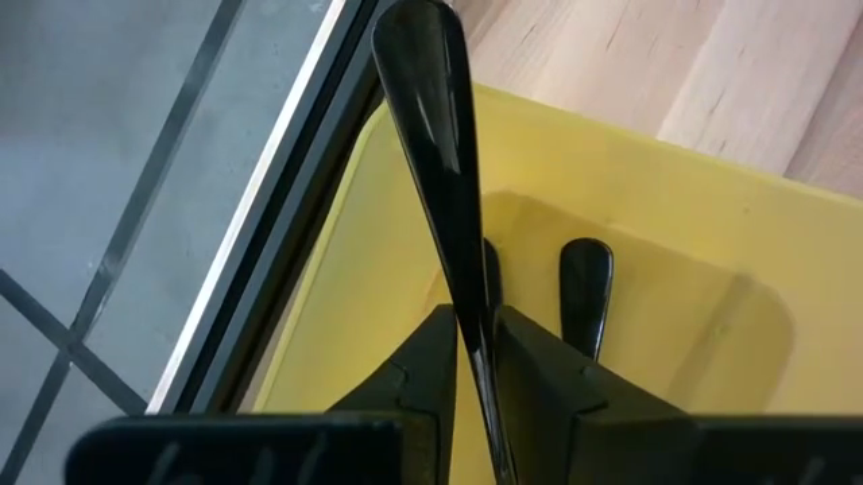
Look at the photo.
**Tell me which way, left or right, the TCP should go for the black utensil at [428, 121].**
left

